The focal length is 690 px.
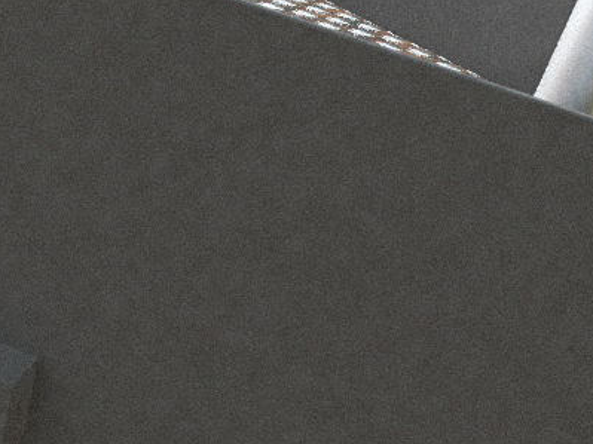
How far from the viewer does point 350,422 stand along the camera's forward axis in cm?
33.5

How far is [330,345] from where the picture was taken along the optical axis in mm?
321

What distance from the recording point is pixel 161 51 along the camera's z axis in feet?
0.926

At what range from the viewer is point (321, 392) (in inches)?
13.06

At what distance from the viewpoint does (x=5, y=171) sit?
0.316 meters
